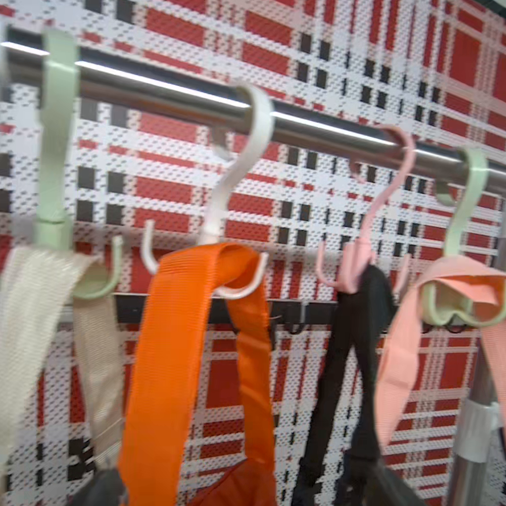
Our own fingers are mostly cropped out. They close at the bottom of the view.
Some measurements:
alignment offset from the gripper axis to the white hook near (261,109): 1 cm right; 9 cm up
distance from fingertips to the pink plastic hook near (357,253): 19 cm
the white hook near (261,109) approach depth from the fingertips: 15 cm
